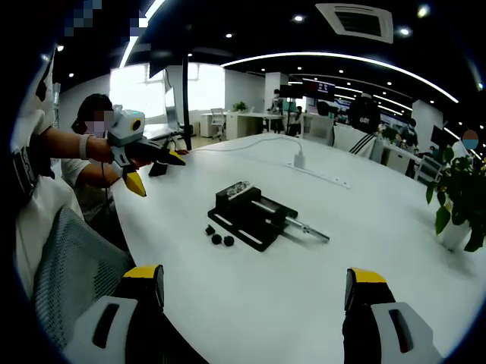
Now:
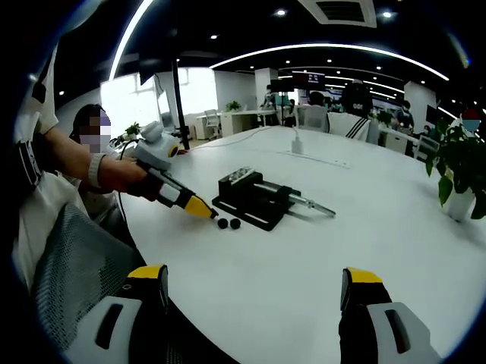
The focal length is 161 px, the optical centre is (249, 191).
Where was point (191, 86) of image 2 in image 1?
[201, 83]
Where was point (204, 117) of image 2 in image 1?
[210, 115]
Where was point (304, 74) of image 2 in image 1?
[315, 83]
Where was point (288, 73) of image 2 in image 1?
[298, 79]
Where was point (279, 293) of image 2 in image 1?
[264, 315]
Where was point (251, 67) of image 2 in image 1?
[262, 70]
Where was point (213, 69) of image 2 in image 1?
[224, 67]
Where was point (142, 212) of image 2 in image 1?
[138, 215]
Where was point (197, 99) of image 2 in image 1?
[204, 96]
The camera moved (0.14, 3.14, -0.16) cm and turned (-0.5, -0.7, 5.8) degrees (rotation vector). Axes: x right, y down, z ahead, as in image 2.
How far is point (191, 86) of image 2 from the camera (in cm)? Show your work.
Same point in image 1: (201, 83)
Lens distortion: too large to triangulate
Estimated depth: about 368.2 cm
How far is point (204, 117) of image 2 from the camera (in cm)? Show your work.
Same point in image 1: (210, 115)
Lens distortion: too large to triangulate
Estimated depth: about 390.6 cm
